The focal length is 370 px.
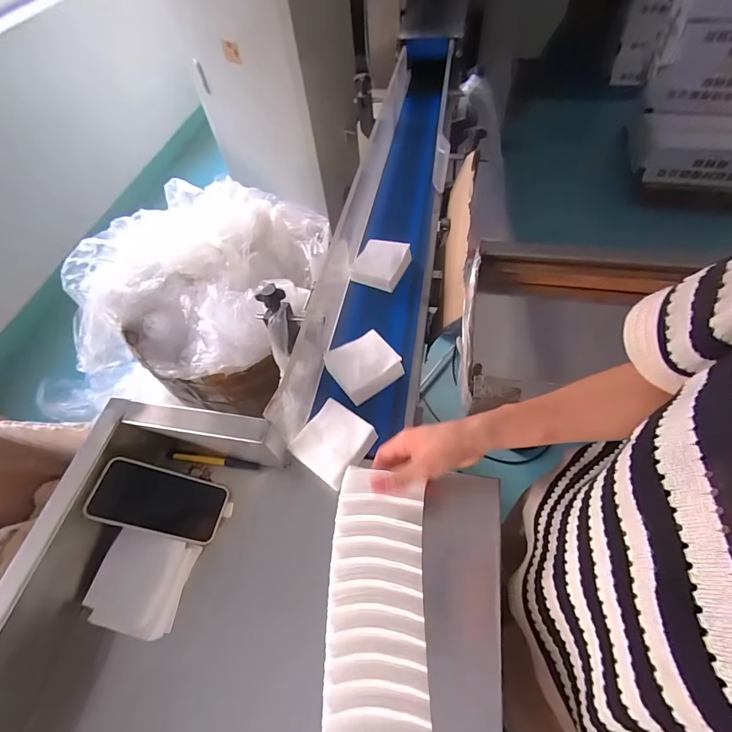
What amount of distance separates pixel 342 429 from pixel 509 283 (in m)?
0.380

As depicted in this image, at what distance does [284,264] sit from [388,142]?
45.6 centimetres

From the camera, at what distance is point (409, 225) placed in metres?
1.398

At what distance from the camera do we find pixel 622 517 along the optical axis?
0.873 feet

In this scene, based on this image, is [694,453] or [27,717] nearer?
[694,453]

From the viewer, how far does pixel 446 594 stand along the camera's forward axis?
512 millimetres

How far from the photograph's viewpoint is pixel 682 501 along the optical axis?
8.74 inches

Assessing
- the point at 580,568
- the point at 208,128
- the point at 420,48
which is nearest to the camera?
the point at 580,568

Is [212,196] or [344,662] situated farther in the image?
[212,196]

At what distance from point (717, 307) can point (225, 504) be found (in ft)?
1.835

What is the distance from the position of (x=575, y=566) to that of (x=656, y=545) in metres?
0.111

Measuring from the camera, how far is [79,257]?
102.1 centimetres

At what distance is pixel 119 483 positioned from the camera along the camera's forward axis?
0.467 metres

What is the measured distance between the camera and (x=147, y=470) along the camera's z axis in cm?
48.7

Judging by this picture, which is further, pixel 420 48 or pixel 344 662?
pixel 420 48

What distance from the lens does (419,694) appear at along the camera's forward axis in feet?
1.074

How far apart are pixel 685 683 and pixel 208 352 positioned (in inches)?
37.58

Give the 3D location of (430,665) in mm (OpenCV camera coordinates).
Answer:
(81, 376, 470)

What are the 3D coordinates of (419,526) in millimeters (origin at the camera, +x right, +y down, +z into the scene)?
(57, 170, 398)

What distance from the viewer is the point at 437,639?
0.485 meters

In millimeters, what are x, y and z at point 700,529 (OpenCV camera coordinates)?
(188, 92, 210)

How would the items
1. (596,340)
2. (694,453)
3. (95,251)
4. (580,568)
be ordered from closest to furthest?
(694,453), (580,568), (596,340), (95,251)

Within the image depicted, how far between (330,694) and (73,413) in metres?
1.702
